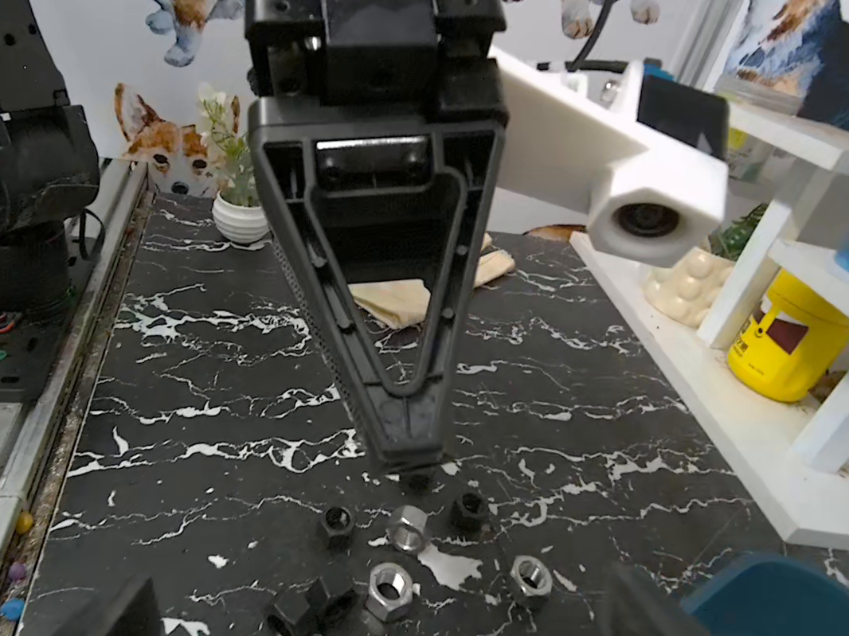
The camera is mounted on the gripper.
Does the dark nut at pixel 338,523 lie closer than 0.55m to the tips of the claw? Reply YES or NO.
YES

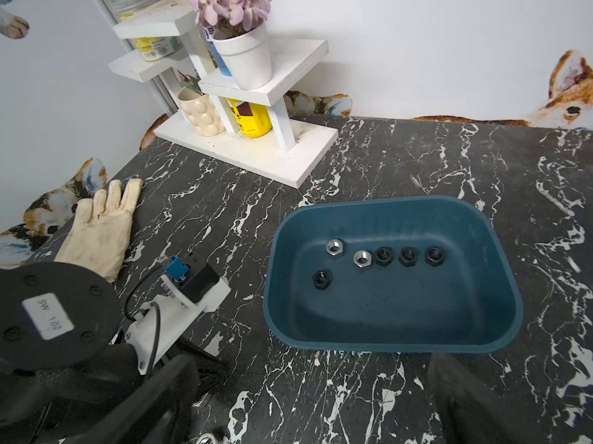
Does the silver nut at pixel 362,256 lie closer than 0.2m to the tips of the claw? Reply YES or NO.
NO

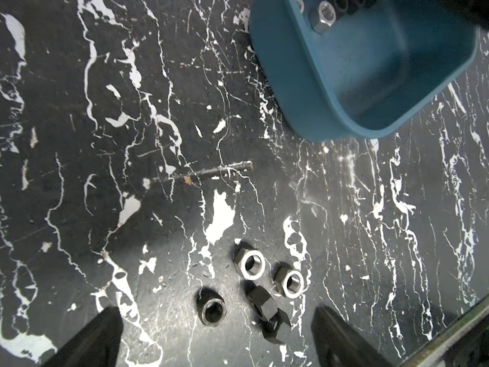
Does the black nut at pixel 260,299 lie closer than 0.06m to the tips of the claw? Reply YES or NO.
NO

